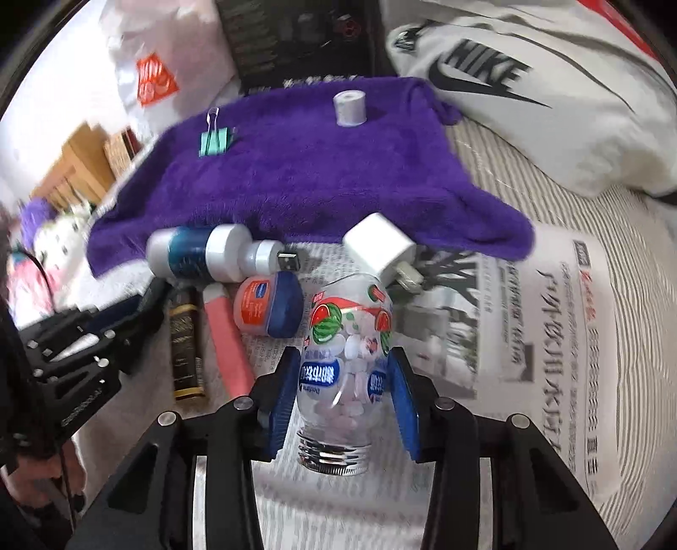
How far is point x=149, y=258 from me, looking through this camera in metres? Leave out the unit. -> 0.138
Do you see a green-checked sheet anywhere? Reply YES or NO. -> NO
